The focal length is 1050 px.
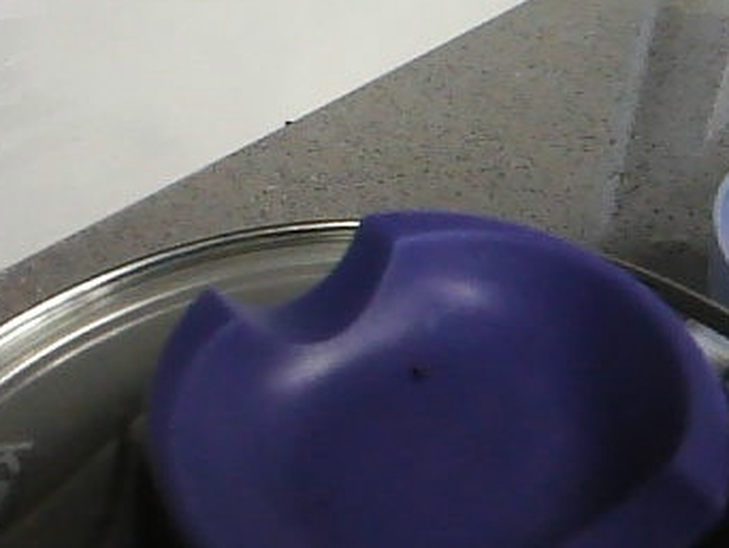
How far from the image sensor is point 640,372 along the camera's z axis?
0.120 meters

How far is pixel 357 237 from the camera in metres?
0.136

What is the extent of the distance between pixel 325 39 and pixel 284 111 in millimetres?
39

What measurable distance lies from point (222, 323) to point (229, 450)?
0.62 inches

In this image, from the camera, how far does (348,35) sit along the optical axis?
0.507 m

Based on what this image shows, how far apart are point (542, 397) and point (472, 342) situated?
0.011 metres

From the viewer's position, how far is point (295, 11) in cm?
46.8

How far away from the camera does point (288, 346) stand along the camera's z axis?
0.124 m

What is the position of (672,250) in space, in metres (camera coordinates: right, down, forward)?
(0.130, -0.010, 0.437)

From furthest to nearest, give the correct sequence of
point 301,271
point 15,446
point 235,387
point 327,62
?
point 327,62, point 301,271, point 15,446, point 235,387

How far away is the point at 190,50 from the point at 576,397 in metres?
0.340

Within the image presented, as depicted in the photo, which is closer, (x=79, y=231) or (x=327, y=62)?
(x=79, y=231)

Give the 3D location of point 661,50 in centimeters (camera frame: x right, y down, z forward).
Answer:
(16.7, -12.6, 57.4)

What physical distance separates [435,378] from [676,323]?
0.029 metres

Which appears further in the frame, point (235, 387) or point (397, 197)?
point (397, 197)

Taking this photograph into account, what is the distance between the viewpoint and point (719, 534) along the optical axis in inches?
4.10

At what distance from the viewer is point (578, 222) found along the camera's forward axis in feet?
1.474

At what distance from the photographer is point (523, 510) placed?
0.115 m

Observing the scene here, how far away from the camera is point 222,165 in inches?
18.41

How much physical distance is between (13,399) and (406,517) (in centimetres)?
9.3

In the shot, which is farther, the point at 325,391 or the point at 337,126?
the point at 337,126

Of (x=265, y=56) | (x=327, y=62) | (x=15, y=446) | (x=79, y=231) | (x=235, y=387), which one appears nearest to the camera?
(x=235, y=387)

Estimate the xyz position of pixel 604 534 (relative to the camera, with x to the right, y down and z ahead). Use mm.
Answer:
(24, 25, 104)
